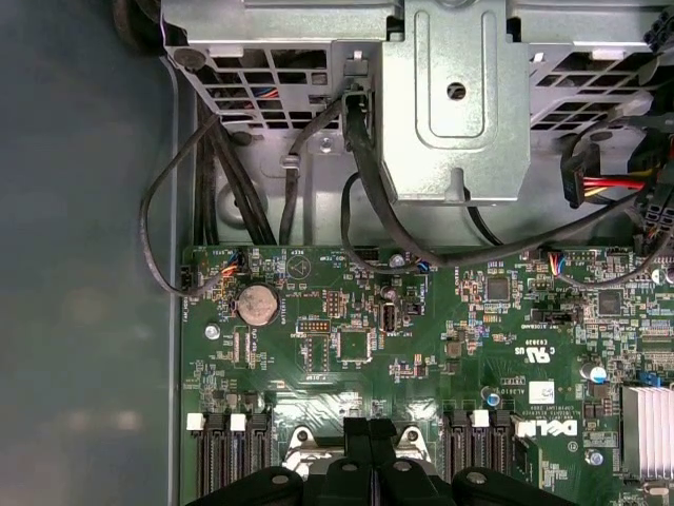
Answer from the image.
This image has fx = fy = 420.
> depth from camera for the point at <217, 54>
Maybe 0.143 meters.
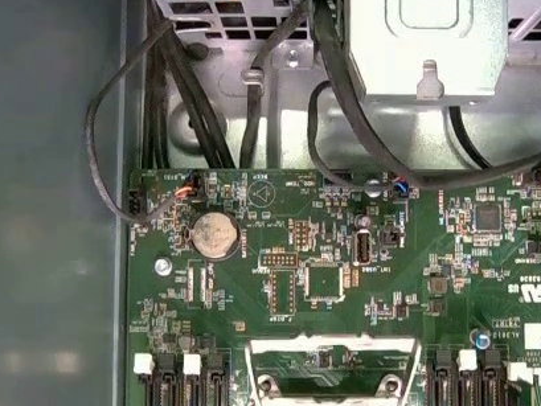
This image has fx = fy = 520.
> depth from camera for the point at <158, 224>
Maybe 0.242 meters.
